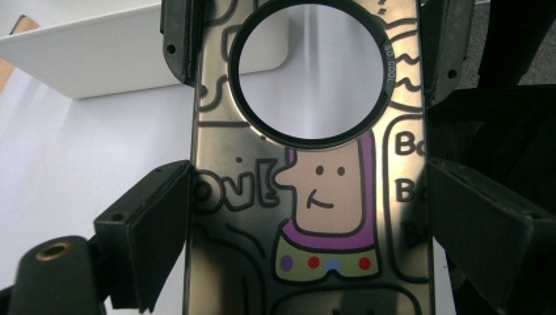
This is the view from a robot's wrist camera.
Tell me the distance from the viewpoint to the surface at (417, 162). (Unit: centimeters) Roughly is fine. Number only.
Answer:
8
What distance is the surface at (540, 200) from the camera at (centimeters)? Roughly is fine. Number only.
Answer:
22
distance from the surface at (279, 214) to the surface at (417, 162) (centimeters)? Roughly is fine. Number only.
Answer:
4
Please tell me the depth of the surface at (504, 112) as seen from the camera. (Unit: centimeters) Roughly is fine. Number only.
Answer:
34
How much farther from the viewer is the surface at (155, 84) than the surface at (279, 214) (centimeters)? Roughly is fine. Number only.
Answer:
21
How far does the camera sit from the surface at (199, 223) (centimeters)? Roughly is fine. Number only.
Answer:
8
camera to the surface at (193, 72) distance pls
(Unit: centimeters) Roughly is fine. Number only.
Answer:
9
